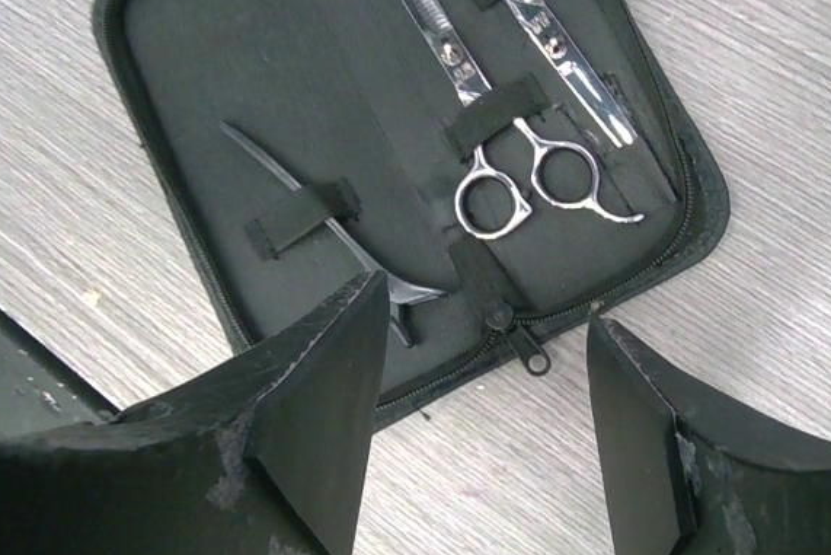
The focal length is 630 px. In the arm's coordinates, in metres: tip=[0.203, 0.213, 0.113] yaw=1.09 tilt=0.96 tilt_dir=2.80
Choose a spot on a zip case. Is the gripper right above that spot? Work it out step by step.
Zip case: at (348, 66)
Where the gripper would land: (530, 319)
Error right in the picture ≈ -0.076 m
Error up in the picture ≈ 0.103 m
Picture right, in the arm's axes = (cos(yaw), sin(yaw)) = (cos(1.09), sin(1.09)) = (0.462, 0.887)
Picture up, in the arm's axes = (-sin(yaw), cos(yaw)) = (-0.887, 0.462)
Move = error right × picture right + error up × picture up = -0.076 × (0.462, 0.887) + 0.103 × (-0.887, 0.462) = (-0.126, -0.020) m
Goal = tip + move = (0.203, 0.213) + (-0.126, -0.020) = (0.077, 0.193) m
Distance to move = √((-0.126)² + (-0.020)²) = 0.128 m
Lined up (within 0.02 m)? 0.128 ≥ 0.02, so no
